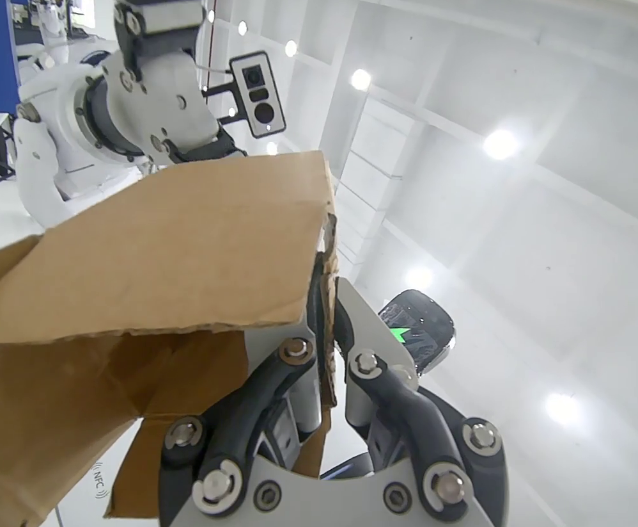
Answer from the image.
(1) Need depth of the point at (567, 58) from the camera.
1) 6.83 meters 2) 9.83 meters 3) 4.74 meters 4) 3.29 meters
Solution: 4
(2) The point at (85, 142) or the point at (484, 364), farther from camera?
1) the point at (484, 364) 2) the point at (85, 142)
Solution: 1
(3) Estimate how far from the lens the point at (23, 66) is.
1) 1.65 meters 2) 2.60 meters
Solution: 1
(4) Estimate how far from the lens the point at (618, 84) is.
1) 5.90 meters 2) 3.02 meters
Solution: 2
